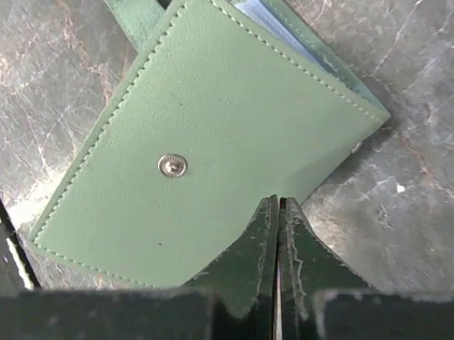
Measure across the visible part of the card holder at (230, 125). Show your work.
Physical span ~ 12.1 cm
Edge pixels: (61, 261), (306, 26)
Apparent span = sqrt((306 - 61)**2 + (261 - 26)**2) = 339 px
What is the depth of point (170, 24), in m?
0.128
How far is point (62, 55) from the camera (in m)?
0.222
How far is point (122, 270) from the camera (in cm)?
16.6
